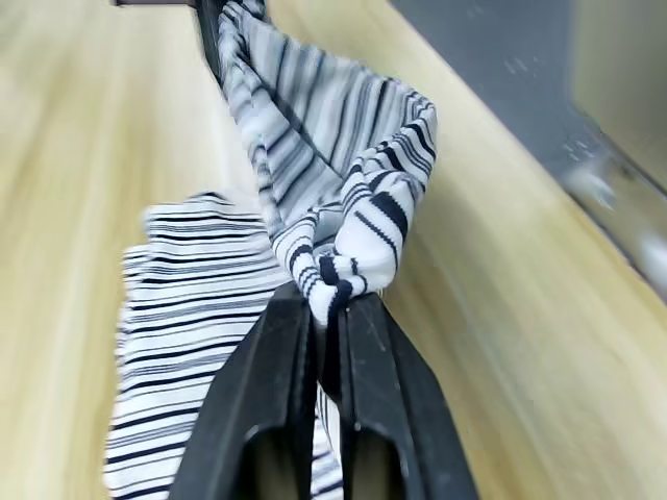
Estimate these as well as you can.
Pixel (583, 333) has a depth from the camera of 177 mm.
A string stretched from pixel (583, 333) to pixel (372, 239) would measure 165 mm.
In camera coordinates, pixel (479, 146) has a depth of 259 mm.
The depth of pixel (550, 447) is 156 mm.
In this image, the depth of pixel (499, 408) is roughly 169 mm.
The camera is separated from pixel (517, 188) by 232 mm.
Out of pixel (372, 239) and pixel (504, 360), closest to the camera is pixel (372, 239).
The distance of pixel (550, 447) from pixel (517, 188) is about 168 mm.
